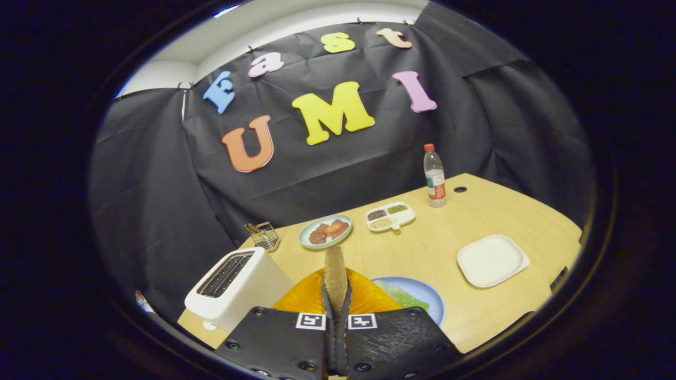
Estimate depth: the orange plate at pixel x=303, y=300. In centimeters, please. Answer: Around 8.2 cm.
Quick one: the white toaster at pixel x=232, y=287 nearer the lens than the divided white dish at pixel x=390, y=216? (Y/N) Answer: Y.
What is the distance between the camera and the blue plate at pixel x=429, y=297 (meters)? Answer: Around 0.200 m.
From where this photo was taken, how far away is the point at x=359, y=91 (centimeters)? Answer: Around 74.8 cm.
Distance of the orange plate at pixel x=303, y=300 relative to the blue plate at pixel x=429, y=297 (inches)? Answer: Around 9.3 in.
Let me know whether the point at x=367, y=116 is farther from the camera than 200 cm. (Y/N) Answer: N.
